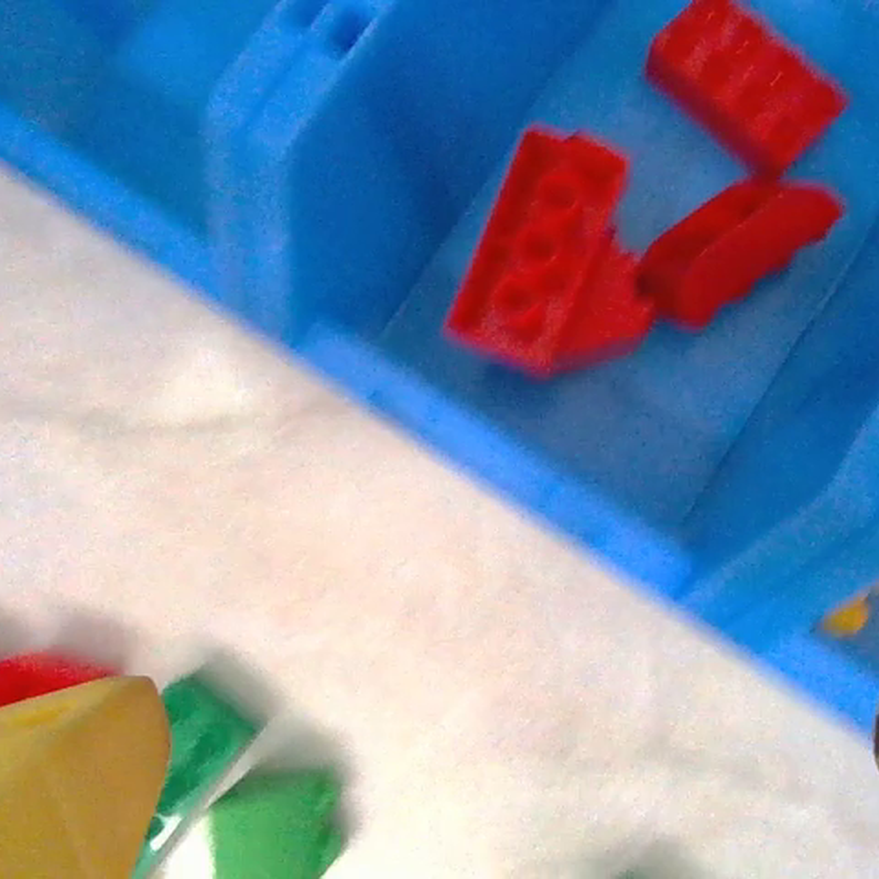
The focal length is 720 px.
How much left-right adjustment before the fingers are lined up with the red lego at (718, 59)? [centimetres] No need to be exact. right by 7
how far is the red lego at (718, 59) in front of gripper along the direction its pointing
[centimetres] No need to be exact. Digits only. 21
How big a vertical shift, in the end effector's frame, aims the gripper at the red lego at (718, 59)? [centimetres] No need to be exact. up by 8
